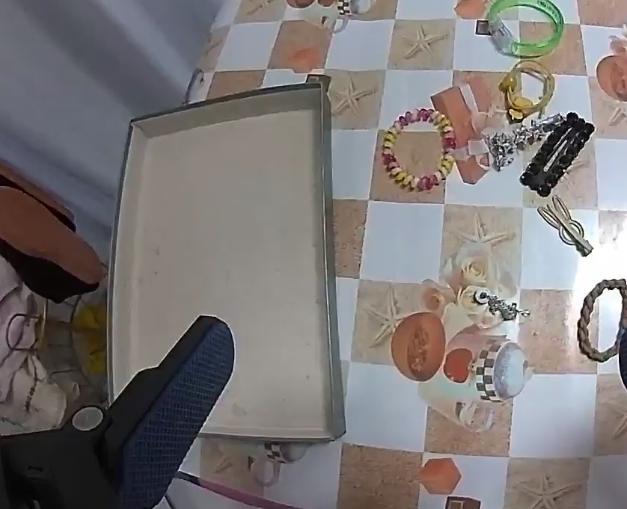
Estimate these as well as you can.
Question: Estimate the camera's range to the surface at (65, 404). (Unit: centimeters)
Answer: 59.8cm

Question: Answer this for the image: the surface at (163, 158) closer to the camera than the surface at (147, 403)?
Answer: nope

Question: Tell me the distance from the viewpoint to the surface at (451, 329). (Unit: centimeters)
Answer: 33.9cm

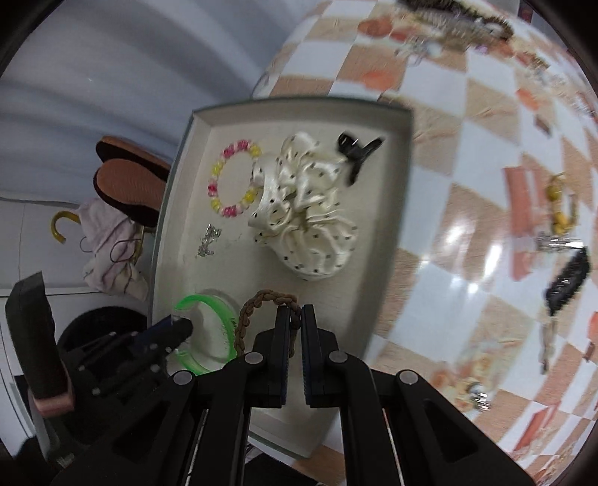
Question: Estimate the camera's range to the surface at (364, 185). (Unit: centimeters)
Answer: 16.1cm

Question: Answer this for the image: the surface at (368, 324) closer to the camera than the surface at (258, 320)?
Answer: yep

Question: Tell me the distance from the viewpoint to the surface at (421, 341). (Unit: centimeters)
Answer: 14.7cm

